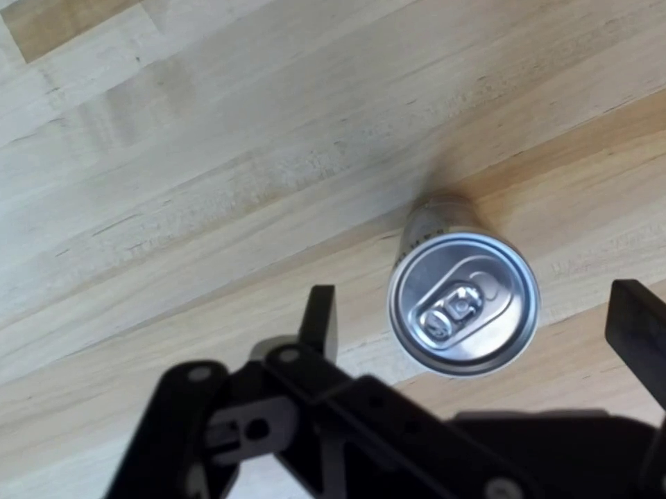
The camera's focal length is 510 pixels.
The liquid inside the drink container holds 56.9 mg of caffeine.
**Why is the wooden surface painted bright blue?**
The wooden surface isn't blue; it's a pale, natural wood colour.

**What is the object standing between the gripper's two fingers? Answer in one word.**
Can

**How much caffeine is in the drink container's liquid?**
56.9 mg

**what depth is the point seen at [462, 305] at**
18.6 cm.

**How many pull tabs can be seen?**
Just one

